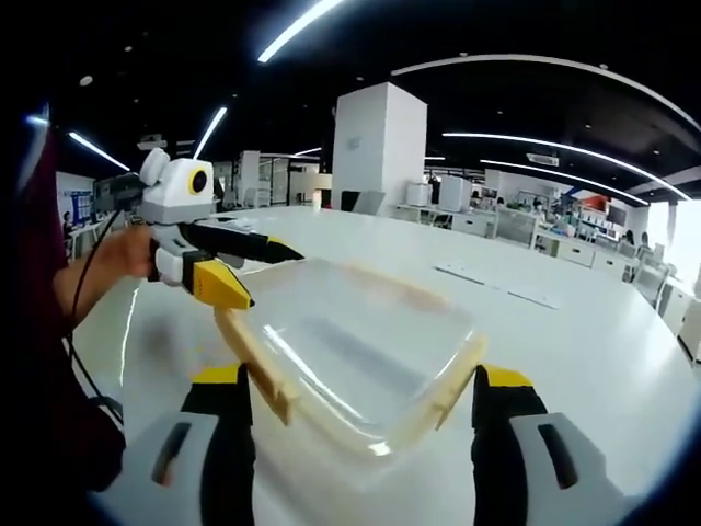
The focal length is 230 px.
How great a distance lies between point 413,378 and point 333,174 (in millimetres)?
3783

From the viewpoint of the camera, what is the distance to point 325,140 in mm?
3749

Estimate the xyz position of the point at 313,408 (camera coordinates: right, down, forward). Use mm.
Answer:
(-22, 59, 83)

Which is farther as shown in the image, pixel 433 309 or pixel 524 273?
pixel 524 273

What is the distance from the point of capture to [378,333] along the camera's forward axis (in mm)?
272

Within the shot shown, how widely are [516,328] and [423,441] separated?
234 millimetres

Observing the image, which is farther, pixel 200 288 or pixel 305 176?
pixel 305 176

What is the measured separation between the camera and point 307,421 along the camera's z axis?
0.267 ft

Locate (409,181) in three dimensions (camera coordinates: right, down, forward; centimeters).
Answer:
(67.2, -132.1, 333.8)

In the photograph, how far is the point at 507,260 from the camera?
63.1 cm

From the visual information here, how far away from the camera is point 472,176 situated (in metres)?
5.434

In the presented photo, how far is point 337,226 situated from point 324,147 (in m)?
3.499

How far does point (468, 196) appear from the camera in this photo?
8.204ft

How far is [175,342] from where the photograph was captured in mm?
199

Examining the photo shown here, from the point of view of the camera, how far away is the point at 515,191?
17.505 feet

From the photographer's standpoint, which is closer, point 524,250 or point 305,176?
point 524,250

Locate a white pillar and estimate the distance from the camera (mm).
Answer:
(378, 152), 2919 mm

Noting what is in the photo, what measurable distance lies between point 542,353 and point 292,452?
298 mm
